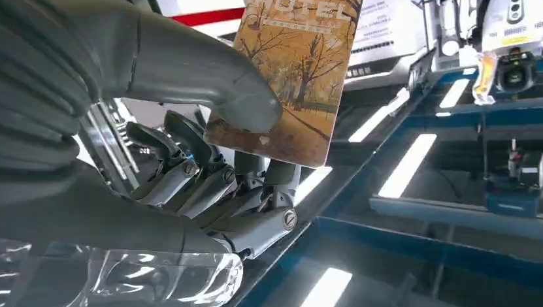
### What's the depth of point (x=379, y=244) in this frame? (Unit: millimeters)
2225 mm

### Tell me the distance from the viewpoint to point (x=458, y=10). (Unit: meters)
1.536 m

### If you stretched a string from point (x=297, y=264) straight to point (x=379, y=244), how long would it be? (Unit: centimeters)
69.1 cm

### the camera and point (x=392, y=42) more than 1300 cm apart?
no

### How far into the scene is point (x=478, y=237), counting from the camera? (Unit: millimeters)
2029 mm

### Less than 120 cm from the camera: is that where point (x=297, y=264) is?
no

